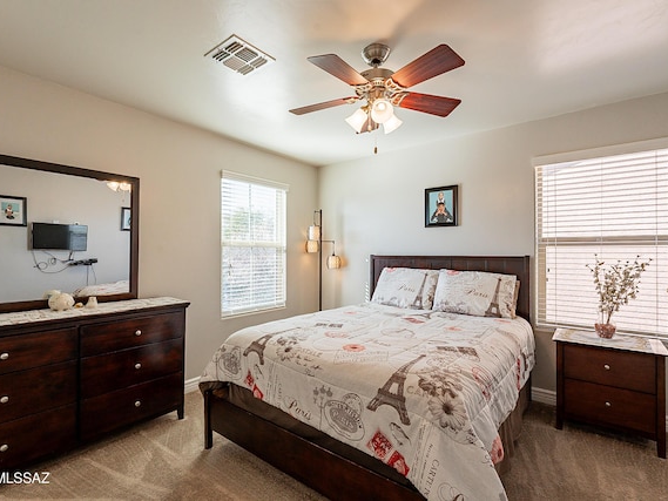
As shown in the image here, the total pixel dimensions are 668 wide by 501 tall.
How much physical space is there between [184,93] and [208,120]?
0.54 meters

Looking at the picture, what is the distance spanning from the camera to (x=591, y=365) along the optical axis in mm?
2565

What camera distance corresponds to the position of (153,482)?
78.1 inches

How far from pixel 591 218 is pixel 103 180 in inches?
161

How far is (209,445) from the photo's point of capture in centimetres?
235

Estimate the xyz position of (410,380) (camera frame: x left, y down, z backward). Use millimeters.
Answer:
(-347, 597, -1579)

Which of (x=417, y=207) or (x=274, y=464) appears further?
(x=417, y=207)

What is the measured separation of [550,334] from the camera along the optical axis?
10.4 ft

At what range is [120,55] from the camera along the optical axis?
6.99 ft

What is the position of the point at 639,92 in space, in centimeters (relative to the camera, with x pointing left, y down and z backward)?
(-234, -122, -271)

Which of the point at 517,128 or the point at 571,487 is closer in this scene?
the point at 571,487

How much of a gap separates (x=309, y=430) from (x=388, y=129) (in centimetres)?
188

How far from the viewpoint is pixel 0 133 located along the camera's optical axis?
225cm

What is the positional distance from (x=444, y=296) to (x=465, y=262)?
550mm

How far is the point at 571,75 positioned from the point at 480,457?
8.31 ft

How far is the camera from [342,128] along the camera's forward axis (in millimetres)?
3395

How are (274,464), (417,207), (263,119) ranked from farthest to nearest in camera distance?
(417,207), (263,119), (274,464)

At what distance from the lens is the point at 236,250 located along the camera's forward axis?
3861 mm

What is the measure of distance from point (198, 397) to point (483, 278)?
9.61 feet

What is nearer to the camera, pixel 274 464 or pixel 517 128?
pixel 274 464

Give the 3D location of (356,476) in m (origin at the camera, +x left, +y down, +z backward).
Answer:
(-0.11, 1.09, -1.65)

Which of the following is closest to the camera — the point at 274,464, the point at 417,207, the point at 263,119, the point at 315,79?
the point at 274,464

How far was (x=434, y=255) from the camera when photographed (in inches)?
152
